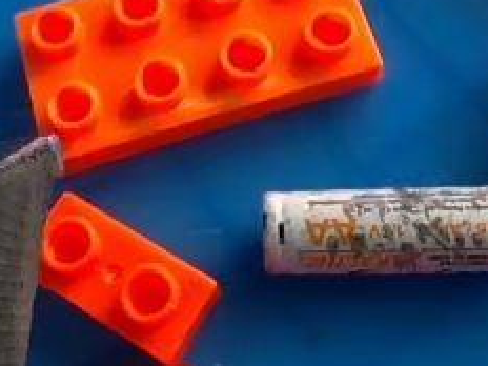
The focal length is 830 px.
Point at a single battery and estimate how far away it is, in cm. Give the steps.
Pixel: (411, 230)
Edges: (411, 187), (413, 273)
Apparent size = √((413 − 411)² + (273 − 187)²) = 86 px
Actual size ≈ 1.4 cm
Distance = focal length × actual size ÷ apparent size = 830 × 1.4 ÷ 86 = 13.5 cm
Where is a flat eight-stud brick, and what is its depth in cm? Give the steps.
Pixel: (200, 45)
Edges: (30, 97), (359, 1)
Apparent size = √((359 − 30)² + (97 − 1)²) = 343 px
Actual size ≈ 6.3 cm
Distance = focal length × actual size ÷ apparent size = 830 × 6.3 ÷ 343 = 15.2 cm
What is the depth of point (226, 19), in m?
0.16
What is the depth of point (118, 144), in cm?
14.8
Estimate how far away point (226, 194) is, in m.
0.15
